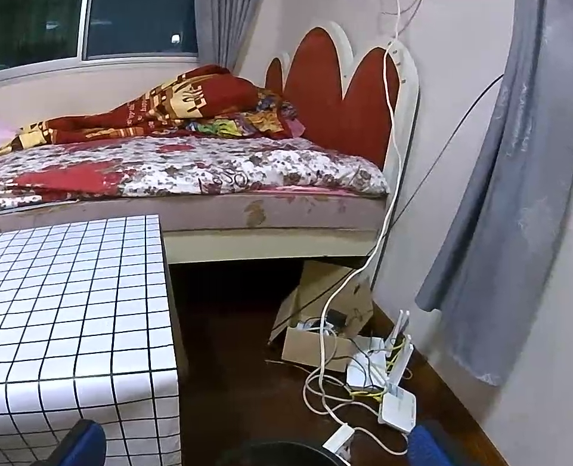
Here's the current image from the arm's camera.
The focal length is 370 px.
| estimated depth of the surface at (327,259) | 124.0 centimeters |
| closer one (the surface at (285,348), the surface at (537,167)) | the surface at (537,167) |
| deeper object, the surface at (331,283) vs the surface at (181,191) | the surface at (331,283) |
| the surface at (520,425) depth | 65.5 centimeters |
| depth reading for the surface at (180,19) | 201.2 centimeters |
